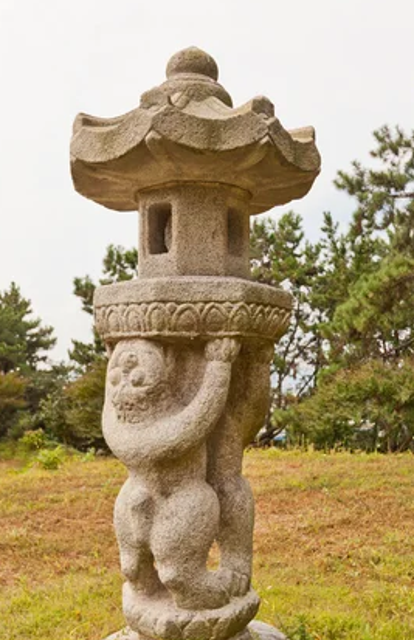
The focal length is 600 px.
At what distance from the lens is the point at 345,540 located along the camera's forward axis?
5.01 meters

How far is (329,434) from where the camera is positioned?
11.5m

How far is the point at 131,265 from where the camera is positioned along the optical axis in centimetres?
1569

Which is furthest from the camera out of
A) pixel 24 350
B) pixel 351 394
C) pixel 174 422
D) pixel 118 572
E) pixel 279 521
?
pixel 24 350

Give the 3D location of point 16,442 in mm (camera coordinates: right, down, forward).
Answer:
(-5531, 3550, 17123)

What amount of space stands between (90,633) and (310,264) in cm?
1419

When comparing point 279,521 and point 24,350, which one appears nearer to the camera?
point 279,521

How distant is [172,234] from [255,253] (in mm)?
14476

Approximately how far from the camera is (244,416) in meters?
2.89

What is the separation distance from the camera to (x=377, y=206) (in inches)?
550

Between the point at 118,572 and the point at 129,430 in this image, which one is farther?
the point at 118,572

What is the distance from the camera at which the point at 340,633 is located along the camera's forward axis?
3.20m

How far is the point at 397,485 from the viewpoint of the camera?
22.0 feet

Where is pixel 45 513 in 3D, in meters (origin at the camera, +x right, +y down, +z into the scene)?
(-1.66, 1.99, 6.05)

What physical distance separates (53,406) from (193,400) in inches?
547

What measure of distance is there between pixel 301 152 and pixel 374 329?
28.9 feet

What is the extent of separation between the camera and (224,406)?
2.63m

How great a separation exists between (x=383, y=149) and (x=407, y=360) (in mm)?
5197

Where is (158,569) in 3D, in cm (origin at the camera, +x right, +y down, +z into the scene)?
(-21, 109, 257)

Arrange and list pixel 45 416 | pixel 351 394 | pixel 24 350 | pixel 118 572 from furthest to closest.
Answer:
pixel 24 350, pixel 45 416, pixel 351 394, pixel 118 572

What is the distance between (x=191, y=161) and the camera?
8.57 feet

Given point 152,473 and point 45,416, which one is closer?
point 152,473

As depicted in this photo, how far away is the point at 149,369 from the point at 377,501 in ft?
14.5
